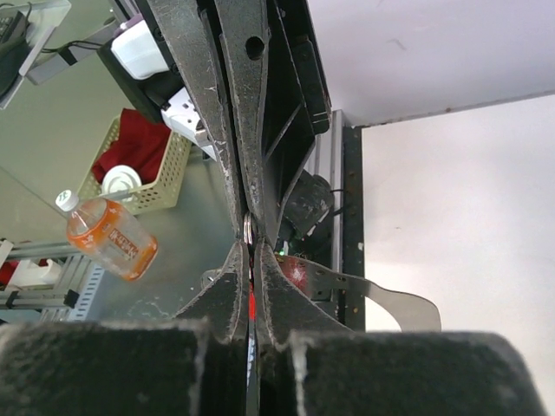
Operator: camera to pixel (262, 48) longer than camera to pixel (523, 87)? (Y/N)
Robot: N.
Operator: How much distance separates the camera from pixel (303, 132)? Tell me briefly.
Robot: Maybe 0.192 m.
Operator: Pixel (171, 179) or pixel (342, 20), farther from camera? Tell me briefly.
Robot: My answer is pixel (171, 179).
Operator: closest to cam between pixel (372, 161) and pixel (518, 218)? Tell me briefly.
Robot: Pretty sure it's pixel (518, 218).
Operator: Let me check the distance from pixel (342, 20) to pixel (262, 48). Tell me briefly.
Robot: approx 0.546 m
